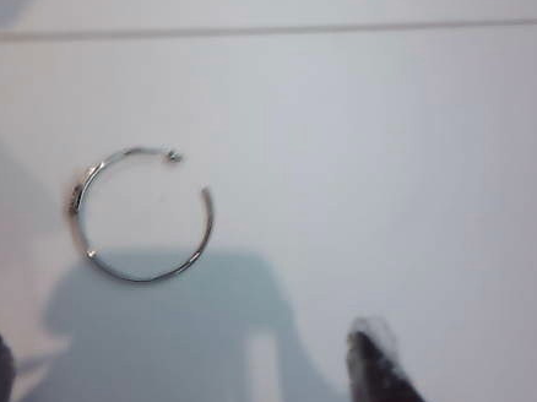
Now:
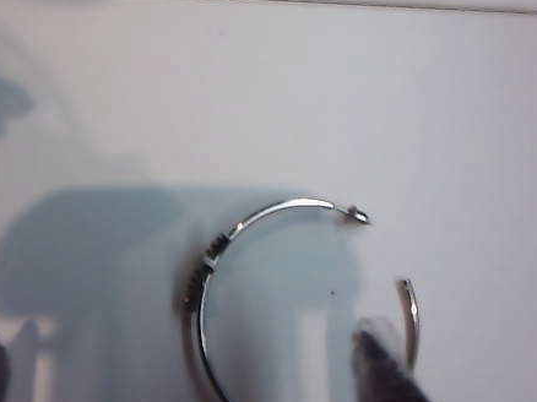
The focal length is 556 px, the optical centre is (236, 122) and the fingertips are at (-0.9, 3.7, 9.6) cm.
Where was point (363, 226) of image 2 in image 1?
[178, 162]
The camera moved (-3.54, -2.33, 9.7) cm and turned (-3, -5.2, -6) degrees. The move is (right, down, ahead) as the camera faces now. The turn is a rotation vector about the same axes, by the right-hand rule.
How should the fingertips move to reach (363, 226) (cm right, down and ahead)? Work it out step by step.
In image 1: (178, 162)
Lens distortion: small
Without the rotation = (178, 162) rotated by (3, 5.2, 6) degrees = (226, 129)
Parallax in x = 226 - 363 = -137 px
Pixels from centre = 226 - 236 = -10 px
Depth = (focal length × move right - pixels from centre × move ahead) / parallax = (556 × (-3.54) - (-10) × 9.7) / (-137) = (-1968.24 - (-97)) / (-137) = -1871.24 / (-137) = 13.7 cm
Right of the camera = (x - centre x) × depth / focal length = (363 - 236) × 13.7 / 556 = 3.1 cm
Down from the camera = (y - centre y) × depth / focal length = (226 - 122) × 13.7 / 556 = 2.6 cm
From the fingertips = (right, down, depth) - fingertips = (3.1, 2.6, 13.7) - (-0.9, 3.7, 9.6) = (4.0, -1.1, 4.1) cm
Between the fingers? no
